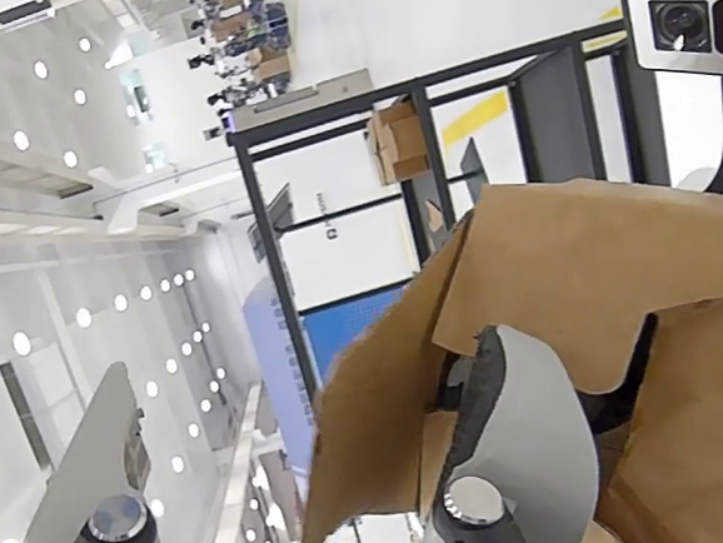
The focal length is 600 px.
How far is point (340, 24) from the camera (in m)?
4.622
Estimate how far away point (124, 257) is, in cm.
606.5
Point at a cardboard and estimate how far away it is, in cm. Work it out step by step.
Pixel: (399, 149)
Edge pixels: (385, 108), (409, 178)
Size in pixels = sqrt((409 - 385)^2 + (178 - 108)^2) = 74 px
Physical size: about 16.5 cm
Depth = focal length * physical size / size in pixels = 600 * 16.5 / 74 = 133.8 cm
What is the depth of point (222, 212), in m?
6.115
